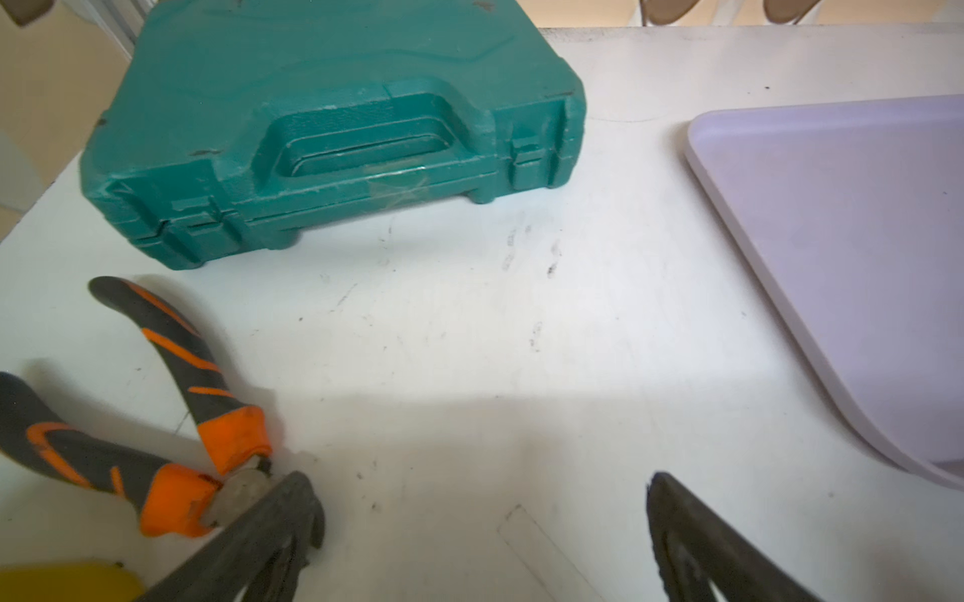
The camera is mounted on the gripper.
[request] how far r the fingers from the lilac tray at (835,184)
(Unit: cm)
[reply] 28.3 cm
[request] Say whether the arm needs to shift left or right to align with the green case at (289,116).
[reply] left
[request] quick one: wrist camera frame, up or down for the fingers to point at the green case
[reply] up
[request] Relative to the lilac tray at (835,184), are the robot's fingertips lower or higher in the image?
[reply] lower
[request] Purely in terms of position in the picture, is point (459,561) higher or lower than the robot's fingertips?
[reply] lower
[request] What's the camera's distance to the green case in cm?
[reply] 16.8 cm
